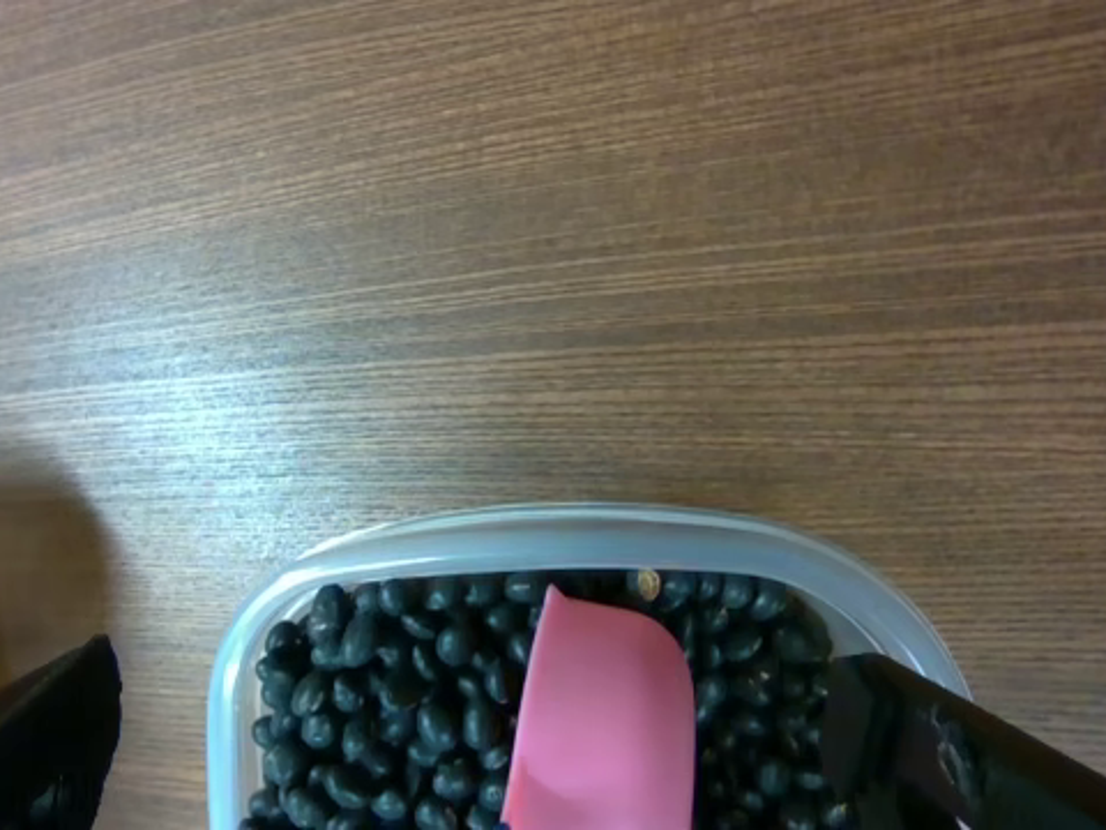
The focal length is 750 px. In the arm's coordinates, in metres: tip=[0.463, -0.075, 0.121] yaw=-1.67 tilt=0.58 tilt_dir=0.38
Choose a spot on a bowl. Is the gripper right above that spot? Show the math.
Bowl: at (524, 538)
Going straight down, the gripper lands at: (576, 601)
Error right in the image ~ -0.010 m
Error up in the image ~ 0.013 m
Image right, in the arm's axes = (cos(yaw), sin(yaw)) = (cos(-1.67), sin(-1.67)) = (-0.099, -0.995)
Image up, in the arm's axes = (-sin(yaw), cos(yaw)) = (0.995, -0.099)
Move = error right * image right + error up * image up = -0.010 * (-0.099, -0.995) + 0.013 * (0.995, -0.099) = (0.014, 0.009) m
Goal = tip + move = (0.463, -0.075) + (0.014, 0.009) = (0.477, -0.066) m
Distance to move = sqrt(0.014**2 + 0.009**2) = 0.017 m
Lined up (within 0.02 m)? 0.017 < 0.02, so yes
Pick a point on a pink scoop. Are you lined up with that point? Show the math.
Pink scoop: at (607, 722)
Going straight down, the gripper lands at: (576, 601)
Error right in the image ~ 0.008 m
Error up in the image ~ -0.020 m
Image right, in the arm's axes = (cos(yaw), sin(yaw)) = (cos(-1.67), sin(-1.67)) = (-0.099, -0.995)
Image up, in the arm's axes = (-sin(yaw), cos(yaw)) = (0.995, -0.099)
Move = error right * image right + error up * image up = 0.008 * (-0.099, -0.995) + (-0.020) * (0.995, -0.099) = (-0.021, -0.006) m
Goal = tip + move = (0.463, -0.075) + (-0.021, -0.006) = (0.442, -0.081) m
Distance to move = sqrt((-0.021)**2 + (-0.006)**2) = 0.022 m
Lined up (within 0.02 m)? 0.022 >= 0.02, so no
